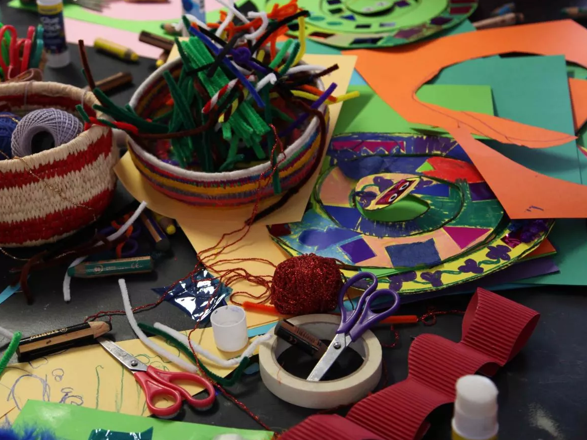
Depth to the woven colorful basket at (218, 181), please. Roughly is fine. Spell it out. One hundred thirty-five centimetres
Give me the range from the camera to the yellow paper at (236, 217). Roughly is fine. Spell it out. One hundred thirty-eight centimetres
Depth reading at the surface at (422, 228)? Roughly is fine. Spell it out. One hundred thirty-two centimetres
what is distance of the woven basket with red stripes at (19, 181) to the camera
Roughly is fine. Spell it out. One hundred thirty-two centimetres
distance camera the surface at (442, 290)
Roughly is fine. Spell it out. One hundred twenty-six centimetres
